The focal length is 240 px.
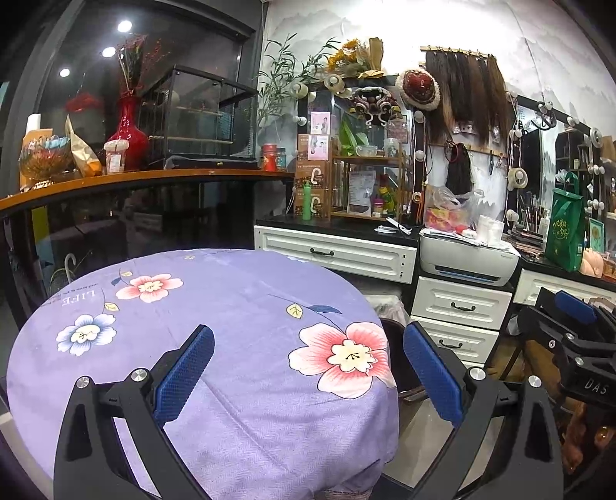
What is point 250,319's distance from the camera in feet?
1.193

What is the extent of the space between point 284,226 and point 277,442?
98.6cm

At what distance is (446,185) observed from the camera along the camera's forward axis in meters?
1.018

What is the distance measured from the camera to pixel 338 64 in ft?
3.348

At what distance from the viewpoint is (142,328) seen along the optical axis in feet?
0.984

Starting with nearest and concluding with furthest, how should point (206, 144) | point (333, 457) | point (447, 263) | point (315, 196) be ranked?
point (333, 457), point (447, 263), point (206, 144), point (315, 196)

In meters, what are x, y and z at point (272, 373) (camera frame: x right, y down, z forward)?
(-0.043, 0.137, 0.253)

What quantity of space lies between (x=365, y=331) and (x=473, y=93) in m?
1.277

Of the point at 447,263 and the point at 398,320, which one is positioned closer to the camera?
the point at 447,263

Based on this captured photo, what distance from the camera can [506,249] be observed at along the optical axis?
631mm

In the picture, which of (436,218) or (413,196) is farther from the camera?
(413,196)

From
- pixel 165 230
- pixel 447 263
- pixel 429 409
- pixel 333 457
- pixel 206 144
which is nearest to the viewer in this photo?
pixel 333 457

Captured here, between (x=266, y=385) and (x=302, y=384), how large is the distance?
0.132ft

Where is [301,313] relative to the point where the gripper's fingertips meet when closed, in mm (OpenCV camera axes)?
(-13, 59, 263)

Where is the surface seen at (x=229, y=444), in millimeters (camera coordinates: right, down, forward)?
(-71, 168, 153)

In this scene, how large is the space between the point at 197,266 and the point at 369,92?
42.24 inches

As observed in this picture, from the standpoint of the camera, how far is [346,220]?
113.8 cm

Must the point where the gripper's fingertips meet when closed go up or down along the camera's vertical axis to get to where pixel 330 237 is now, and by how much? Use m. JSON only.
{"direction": "up", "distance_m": 0.122}

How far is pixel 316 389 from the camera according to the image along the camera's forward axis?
23.2cm

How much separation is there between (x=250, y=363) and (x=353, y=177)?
1.047m

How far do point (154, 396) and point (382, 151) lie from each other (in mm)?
1286

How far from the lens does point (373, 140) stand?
1123 mm

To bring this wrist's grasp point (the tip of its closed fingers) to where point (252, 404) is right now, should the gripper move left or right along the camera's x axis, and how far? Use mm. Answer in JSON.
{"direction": "left", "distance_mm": 58}

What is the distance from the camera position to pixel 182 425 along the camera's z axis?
0.161m

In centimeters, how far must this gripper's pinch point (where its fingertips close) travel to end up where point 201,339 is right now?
6.0

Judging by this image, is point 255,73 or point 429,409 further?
point 255,73

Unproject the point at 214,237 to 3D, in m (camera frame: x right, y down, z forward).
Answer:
(-0.756, -0.163, 1.777)
